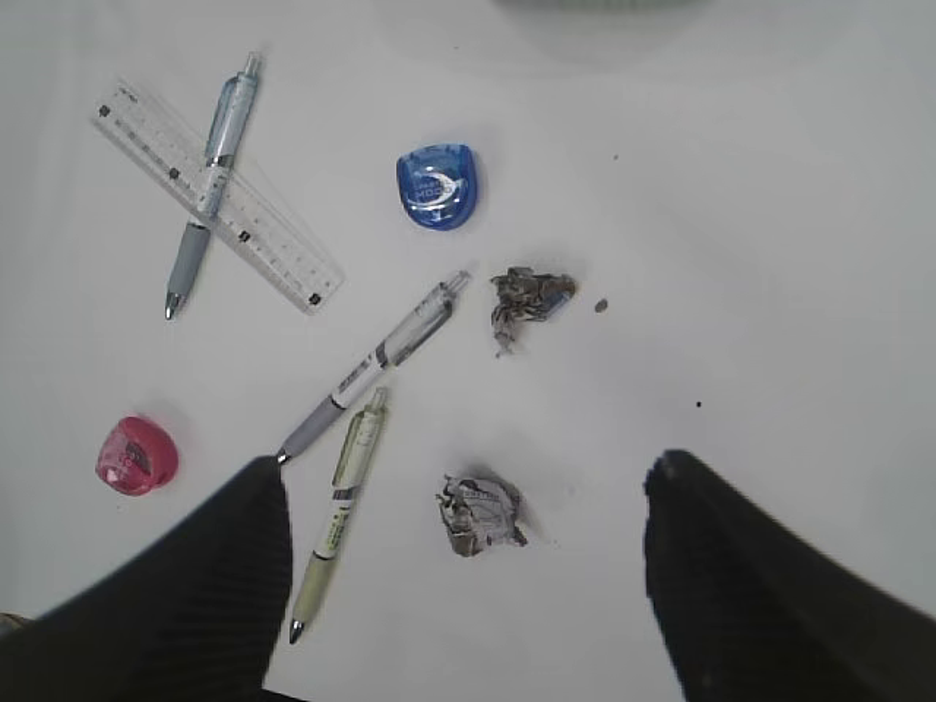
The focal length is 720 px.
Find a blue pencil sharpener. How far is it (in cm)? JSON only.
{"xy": [436, 179], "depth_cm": 34.1}
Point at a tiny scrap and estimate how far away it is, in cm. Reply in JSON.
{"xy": [531, 296], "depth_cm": 33.4}
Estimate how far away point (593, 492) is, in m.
0.350
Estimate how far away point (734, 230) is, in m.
0.326
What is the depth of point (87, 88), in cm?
40.8
